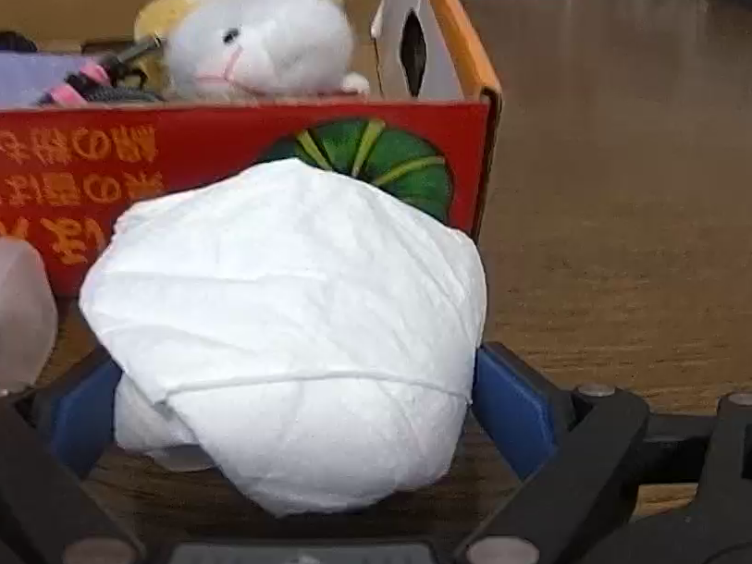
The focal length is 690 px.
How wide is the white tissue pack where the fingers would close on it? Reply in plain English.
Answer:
About 7.5 cm, judging by the image.
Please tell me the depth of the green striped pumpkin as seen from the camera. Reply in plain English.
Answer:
Depth: 17.4 cm.
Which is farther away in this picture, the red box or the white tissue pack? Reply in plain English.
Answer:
It's the red box.
